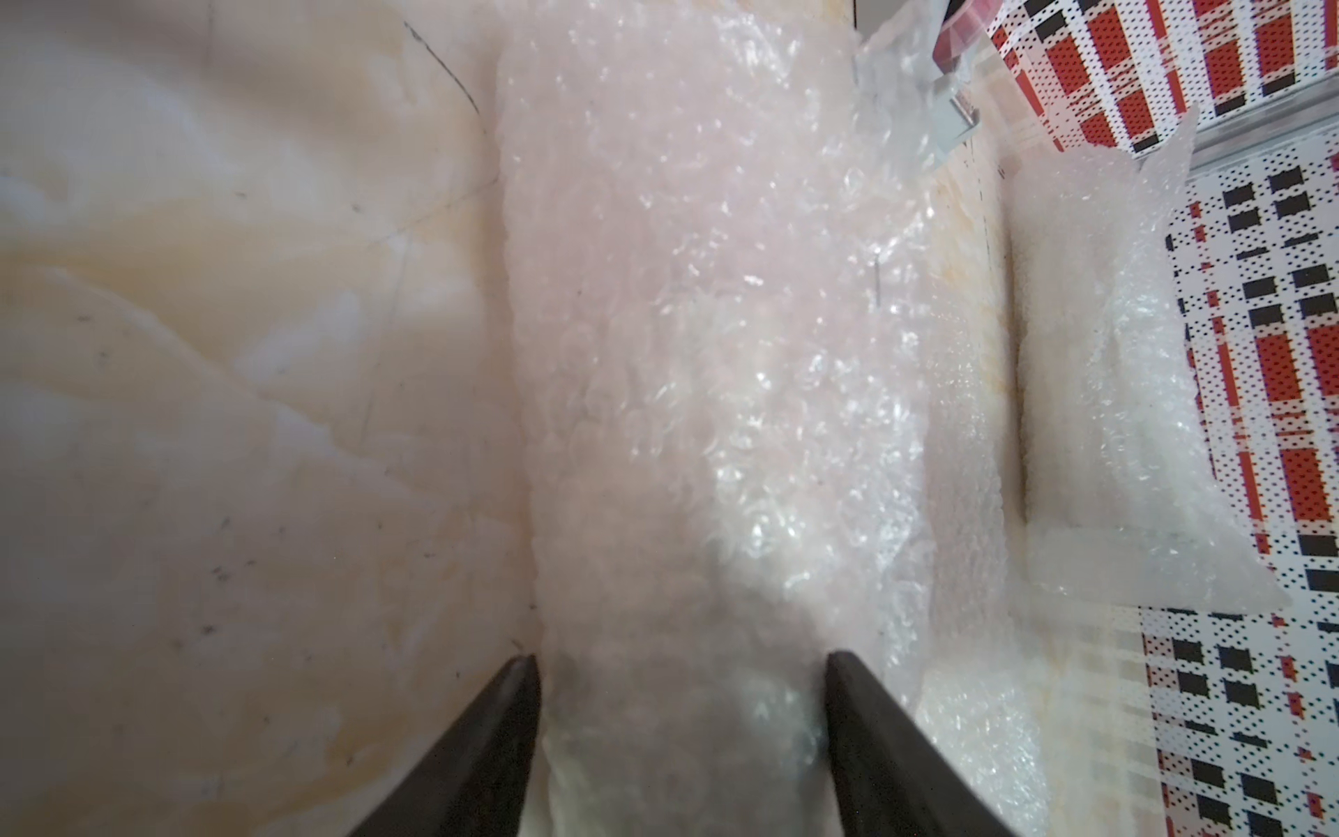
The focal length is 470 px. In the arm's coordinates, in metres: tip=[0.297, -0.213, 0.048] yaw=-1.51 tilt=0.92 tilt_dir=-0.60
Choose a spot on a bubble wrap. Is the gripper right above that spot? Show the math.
Bubble wrap: pixel (1137, 533)
Going straight down, the gripper lands at: (589, 643)
Offset right in the image ≈ 0.314 m
Offset up in the image ≈ 0.021 m
Image right, in the arm's axes = (cos(yaw), sin(yaw)) = (cos(-1.51), sin(-1.51)) = (0.061, -0.998)
Image up, in the arm's axes = (-sin(yaw), cos(yaw)) = (0.998, 0.061)
Move = offset right · image right + offset up · image up = 0.314 · (0.061, -0.998) + 0.021 · (0.998, 0.061) = (0.040, -0.312) m
New position = tip + move = (0.297, -0.213) + (0.040, -0.312) = (0.337, -0.525) m
Distance to move = √(0.040² + (-0.312)²) = 0.315 m
Lined up (within 0.02 m)? 0.315 ≥ 0.02, so no
